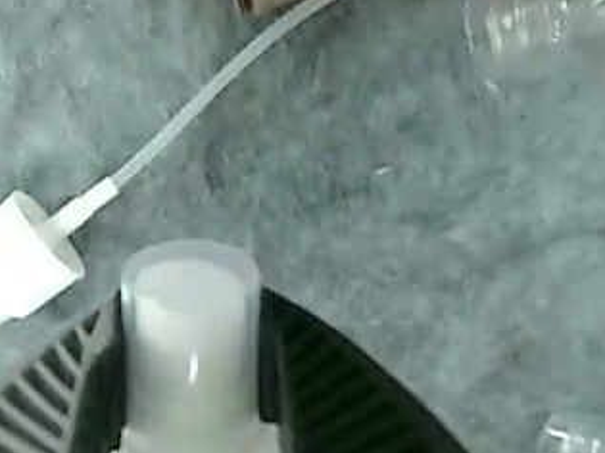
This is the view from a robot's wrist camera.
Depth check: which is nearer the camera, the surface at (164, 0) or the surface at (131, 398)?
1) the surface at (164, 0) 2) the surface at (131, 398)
2)
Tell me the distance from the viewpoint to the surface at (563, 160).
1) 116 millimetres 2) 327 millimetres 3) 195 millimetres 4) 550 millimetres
3)
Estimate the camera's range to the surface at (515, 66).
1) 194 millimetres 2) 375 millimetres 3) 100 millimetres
1)
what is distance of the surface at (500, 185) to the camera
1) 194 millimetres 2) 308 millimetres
1)
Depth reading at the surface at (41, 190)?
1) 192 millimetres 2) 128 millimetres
1)
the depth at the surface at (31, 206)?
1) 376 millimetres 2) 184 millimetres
2)
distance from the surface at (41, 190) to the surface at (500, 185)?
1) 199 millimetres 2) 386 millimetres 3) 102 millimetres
3)
